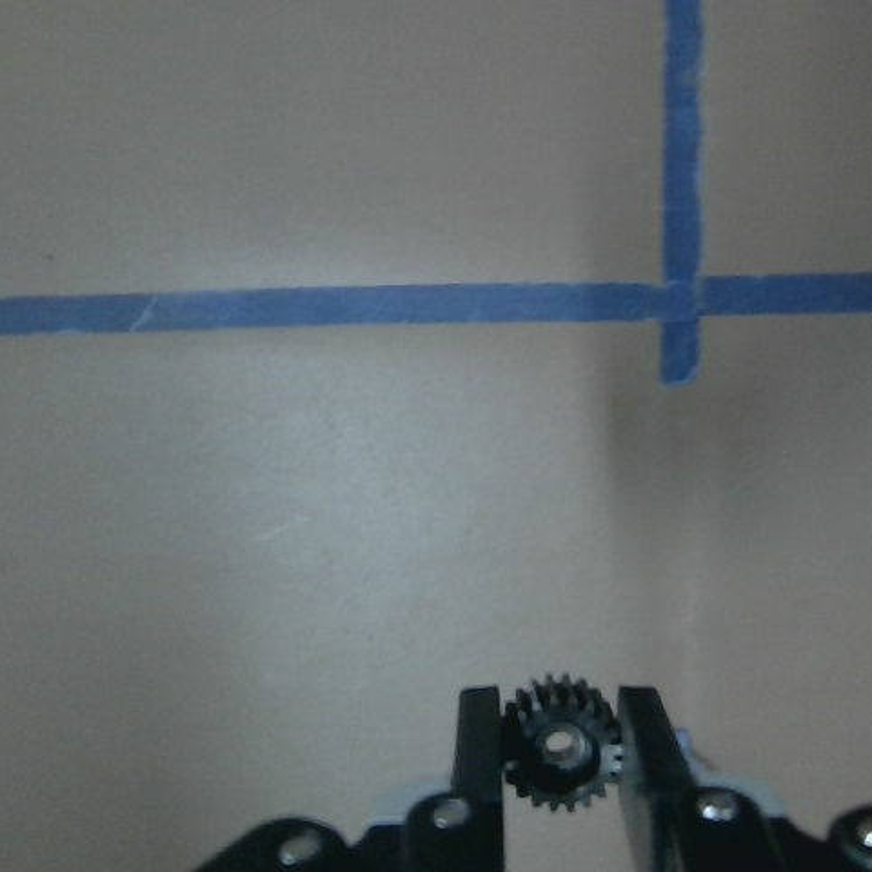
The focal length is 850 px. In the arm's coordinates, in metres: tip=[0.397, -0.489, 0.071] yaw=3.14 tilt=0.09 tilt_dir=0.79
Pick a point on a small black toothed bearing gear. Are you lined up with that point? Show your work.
Small black toothed bearing gear: pixel (562, 734)
Spot straight below the gripper: (558, 740)
Offset right in the picture ≈ 0.001 m
Offset up in the picture ≈ 0.003 m
Picture right, in the arm's axes = (cos(yaw), sin(yaw)) = (cos(3.14), sin(3.14)) = (-1.000, 0.002)
Picture up, in the arm's axes = (-sin(yaw), cos(yaw)) = (-0.002, -1.000)
Move = offset right * picture right + offset up * picture up = 0.001 * (-1.000, 0.002) + 0.003 * (-0.002, -1.000) = (-0.001, -0.003) m
Target = tip + move = (0.397, -0.489) + (-0.001, -0.003) = (0.396, -0.492) m
Distance to move = sqrt((-0.001)^2 + (-0.003)^2) = 0.003 m
Lined up (within 0.02 m)? 0.003 < 0.02, so yes
